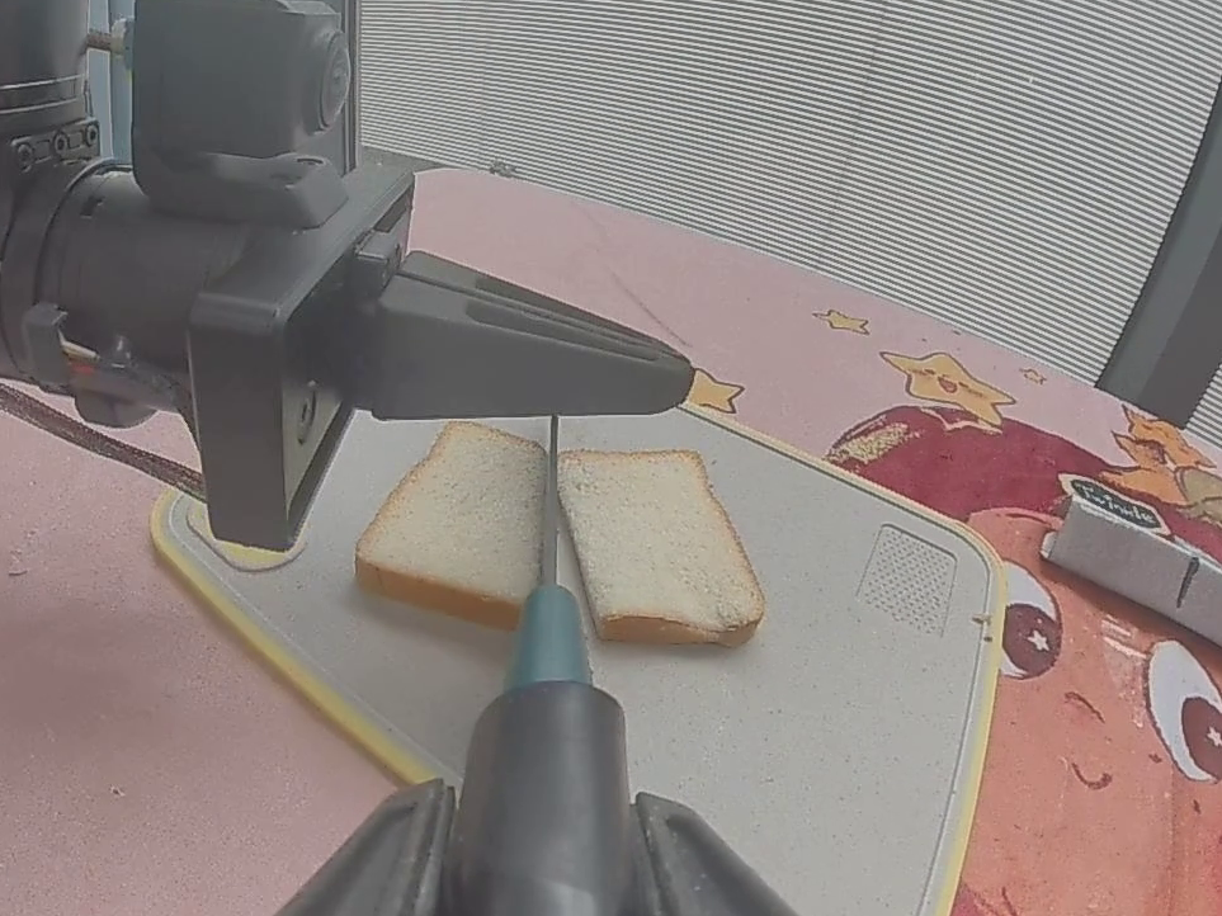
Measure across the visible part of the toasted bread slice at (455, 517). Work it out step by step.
True size: about 5.0 cm
Edges: (386, 499), (543, 540)
Apparent size = sqrt((543 - 386)^2 + (540 - 499)^2) = 162 px
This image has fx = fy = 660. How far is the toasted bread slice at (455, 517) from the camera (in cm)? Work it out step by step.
Depth = focal length * true size / apparent size = 660 * 5.0 / 162 = 20.4 cm
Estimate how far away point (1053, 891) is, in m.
0.12
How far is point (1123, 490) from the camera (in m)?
0.28
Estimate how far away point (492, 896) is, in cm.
6.6
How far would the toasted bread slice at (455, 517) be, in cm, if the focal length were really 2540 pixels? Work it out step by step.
Depth = focal length * true size / apparent size = 2540 * 5.0 / 162 = 78.4 cm
